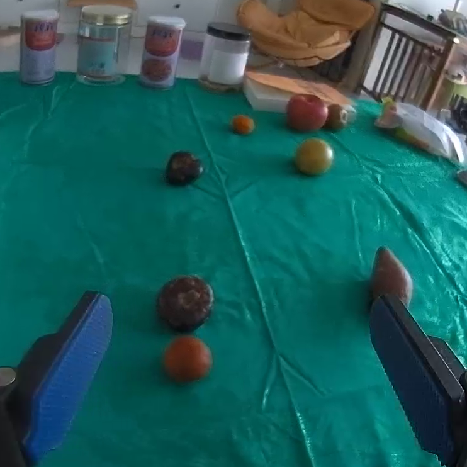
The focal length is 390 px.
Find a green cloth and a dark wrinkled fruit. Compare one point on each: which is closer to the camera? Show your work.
Green cloth: at (279, 457), depth ~ 20.7 cm
Dark wrinkled fruit: at (185, 300), depth ~ 27.3 cm
Depths: 20.7 < 27.3
Closer to the camera: green cloth
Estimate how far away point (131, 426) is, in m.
0.205
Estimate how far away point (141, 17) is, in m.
2.599
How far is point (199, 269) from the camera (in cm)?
33.2
